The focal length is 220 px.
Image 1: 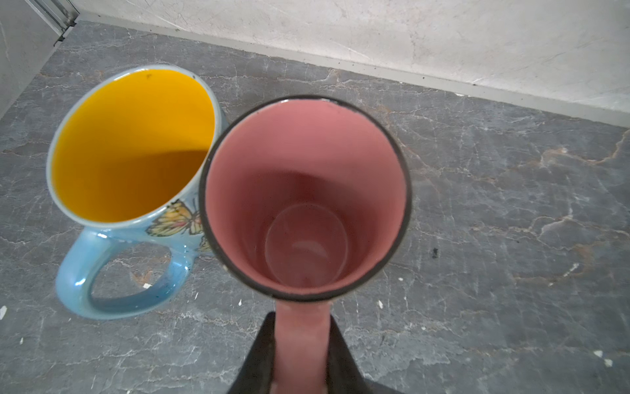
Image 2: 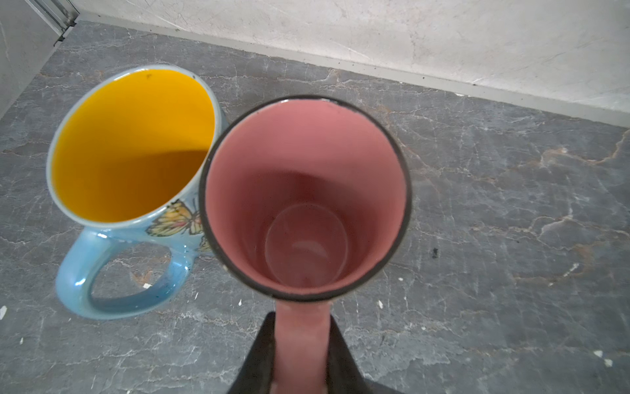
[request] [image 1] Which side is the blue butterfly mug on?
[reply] left
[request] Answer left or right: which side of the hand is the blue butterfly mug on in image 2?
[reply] left
